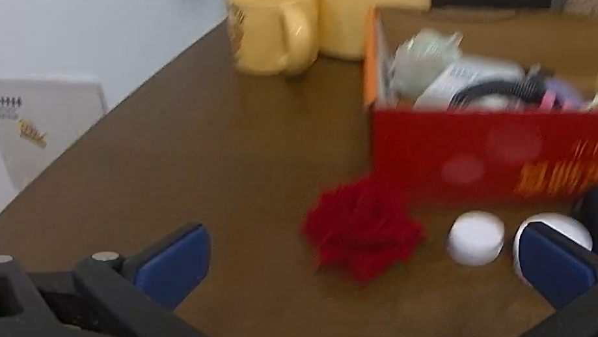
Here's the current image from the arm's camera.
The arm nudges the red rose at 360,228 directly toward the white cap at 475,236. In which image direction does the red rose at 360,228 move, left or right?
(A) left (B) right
(B)
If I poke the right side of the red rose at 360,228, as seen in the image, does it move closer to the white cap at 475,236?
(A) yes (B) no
(B)
